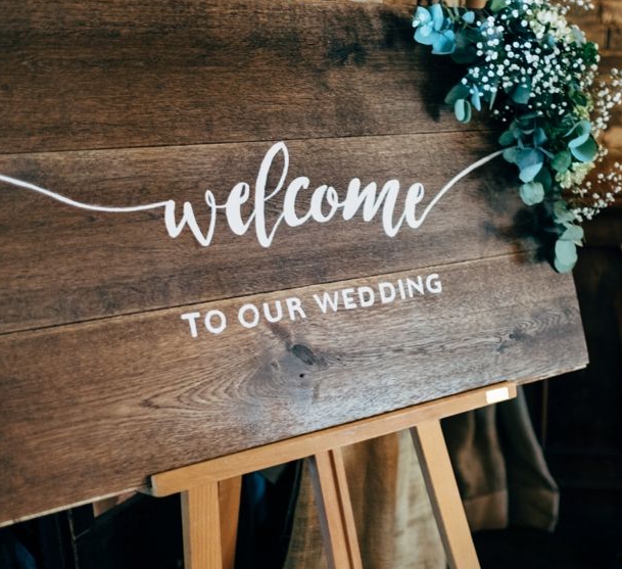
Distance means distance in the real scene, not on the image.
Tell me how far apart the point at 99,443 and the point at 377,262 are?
55cm

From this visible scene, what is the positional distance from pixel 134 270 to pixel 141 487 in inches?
12.1

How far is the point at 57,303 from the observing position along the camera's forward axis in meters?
1.04

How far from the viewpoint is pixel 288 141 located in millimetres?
1242

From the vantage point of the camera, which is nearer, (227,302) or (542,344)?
(227,302)

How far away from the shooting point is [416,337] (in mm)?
1363

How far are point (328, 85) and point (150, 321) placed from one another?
0.49m

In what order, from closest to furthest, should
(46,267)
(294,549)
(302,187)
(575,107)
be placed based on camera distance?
(46,267)
(302,187)
(575,107)
(294,549)

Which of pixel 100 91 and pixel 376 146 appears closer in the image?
pixel 100 91

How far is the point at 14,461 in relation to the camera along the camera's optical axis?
1.00 metres

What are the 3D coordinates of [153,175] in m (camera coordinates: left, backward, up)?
(0.23, -1.12, 0.16)

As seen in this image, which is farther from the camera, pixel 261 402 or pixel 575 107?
pixel 575 107

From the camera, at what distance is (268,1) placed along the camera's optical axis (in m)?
1.24

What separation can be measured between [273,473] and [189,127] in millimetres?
1108

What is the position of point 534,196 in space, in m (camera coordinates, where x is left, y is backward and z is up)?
(-0.43, -1.49, 0.17)

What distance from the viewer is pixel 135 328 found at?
1.10 m

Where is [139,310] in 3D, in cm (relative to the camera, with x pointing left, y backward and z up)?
(24, -110, -4)

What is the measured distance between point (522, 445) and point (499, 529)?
318 millimetres

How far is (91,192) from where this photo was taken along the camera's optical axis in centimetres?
107

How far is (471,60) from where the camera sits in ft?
4.67

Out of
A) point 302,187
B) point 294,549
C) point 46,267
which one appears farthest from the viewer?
point 294,549

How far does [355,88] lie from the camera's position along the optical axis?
132 centimetres

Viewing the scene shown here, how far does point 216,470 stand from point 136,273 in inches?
12.2
